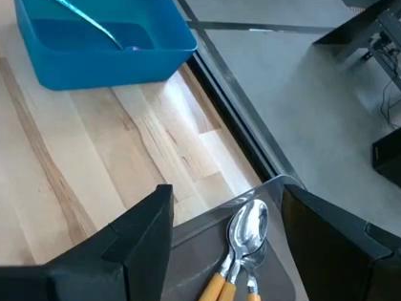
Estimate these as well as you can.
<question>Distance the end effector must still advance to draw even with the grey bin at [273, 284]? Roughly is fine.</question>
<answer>Close to 17 centimeters.</answer>
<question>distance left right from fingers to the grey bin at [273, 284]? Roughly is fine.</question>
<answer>Estimate: 6 centimeters right.</answer>
